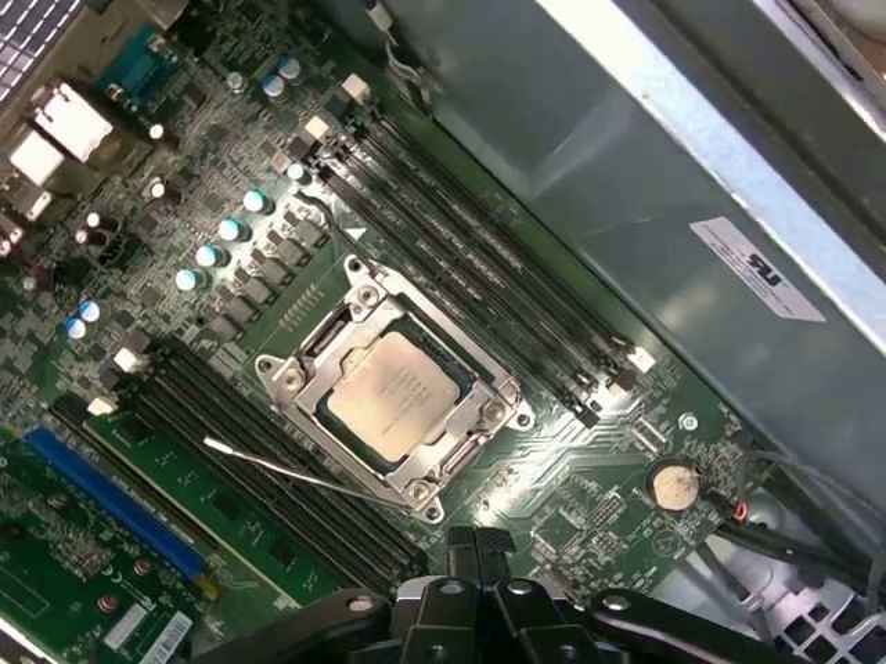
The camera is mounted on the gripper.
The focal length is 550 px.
Taking the metal-framed socket as the fixed target, in which direction, right or left, must the coin battery travel within the frame?
[A] right [B] left
Answer: B
From the cpu at column 403, row 401, in which camera directions and by how much does the coin battery at column 672, row 484 lie? Left/right, up/down, forward/back please.
[A] 11 cm right, 4 cm down and 1 cm forward [B] 11 cm left, 4 cm up and 1 cm forward [C] 11 cm left, 4 cm down and 1 cm forward [D] 11 cm right, 4 cm up and 1 cm forward
Answer: A
Which way, left or right, should the coin battery be dragged across the image to reach the thin metal lever?
[A] left [B] right
Answer: A
Compared to the metal-framed socket, is the coin battery down or up on screen?
[A] up [B] down
Answer: B
